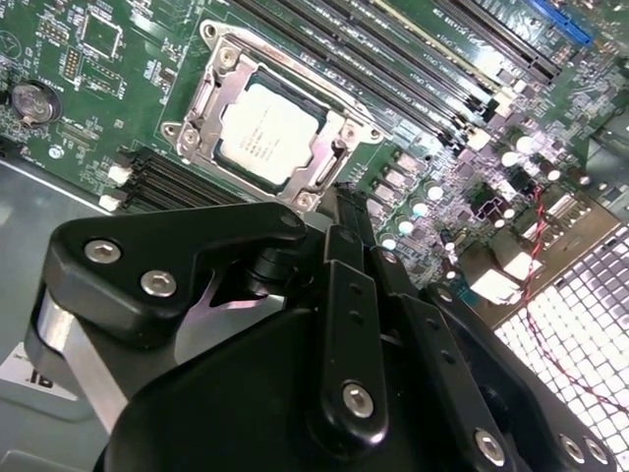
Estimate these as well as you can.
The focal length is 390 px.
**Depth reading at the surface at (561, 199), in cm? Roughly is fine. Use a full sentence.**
The surface at (561, 199) appears at a camera distance of 20 centimetres.

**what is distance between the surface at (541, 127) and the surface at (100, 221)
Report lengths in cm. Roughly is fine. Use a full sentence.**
The straight-line distance between the surface at (541, 127) and the surface at (100, 221) is 20 centimetres.

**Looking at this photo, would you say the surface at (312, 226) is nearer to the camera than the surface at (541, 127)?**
Yes

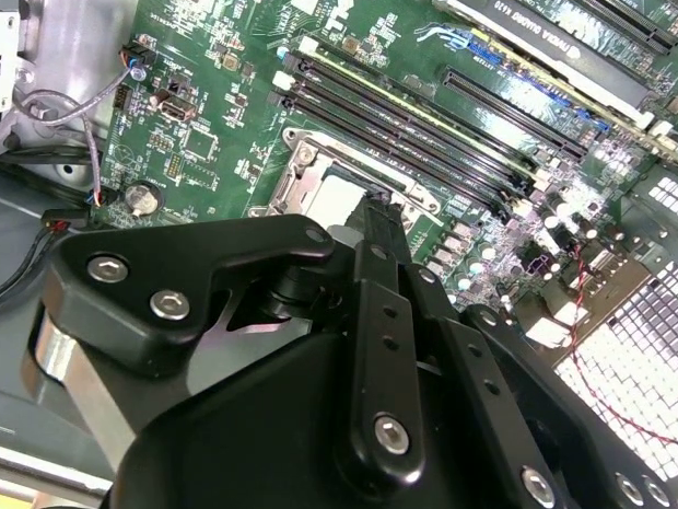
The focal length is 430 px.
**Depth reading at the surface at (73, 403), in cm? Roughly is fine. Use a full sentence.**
The surface at (73, 403) appears at a camera distance of 8 centimetres.

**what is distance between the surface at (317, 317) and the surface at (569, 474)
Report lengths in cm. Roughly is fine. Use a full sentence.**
The straight-line distance between the surface at (317, 317) and the surface at (569, 474) is 6 centimetres.

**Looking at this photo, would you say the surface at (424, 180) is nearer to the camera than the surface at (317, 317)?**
No

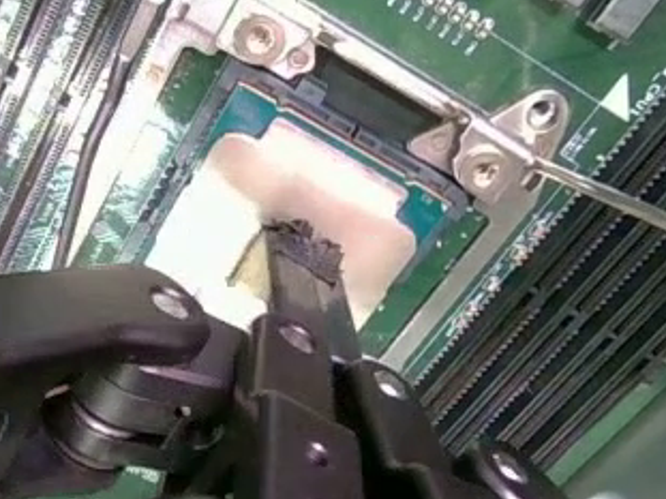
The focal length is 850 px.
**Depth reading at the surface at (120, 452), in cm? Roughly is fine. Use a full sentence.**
The surface at (120, 452) appears at a camera distance of 11 centimetres.

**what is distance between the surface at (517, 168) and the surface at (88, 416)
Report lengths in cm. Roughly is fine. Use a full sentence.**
The straight-line distance between the surface at (517, 168) and the surface at (88, 416) is 9 centimetres.

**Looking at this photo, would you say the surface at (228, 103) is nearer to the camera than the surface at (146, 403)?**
No

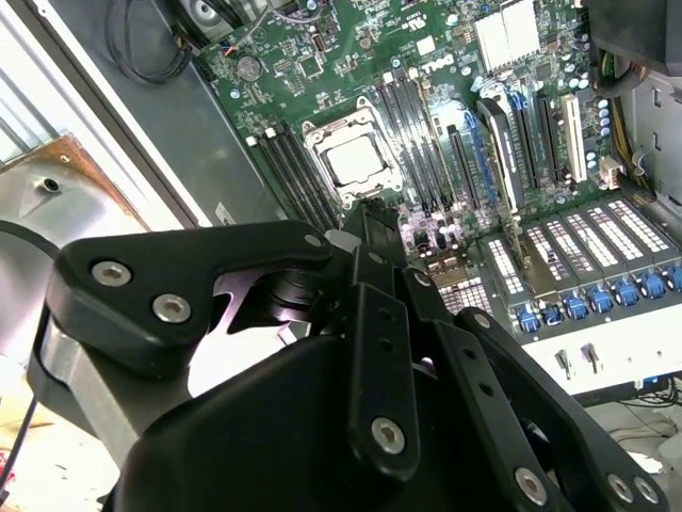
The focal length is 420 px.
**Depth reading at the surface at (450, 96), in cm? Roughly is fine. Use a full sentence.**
The surface at (450, 96) appears at a camera distance of 38 centimetres.

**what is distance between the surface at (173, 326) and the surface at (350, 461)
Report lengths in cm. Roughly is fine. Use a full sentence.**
The straight-line distance between the surface at (173, 326) and the surface at (350, 461) is 4 centimetres.

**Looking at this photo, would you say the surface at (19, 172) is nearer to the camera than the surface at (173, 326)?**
No

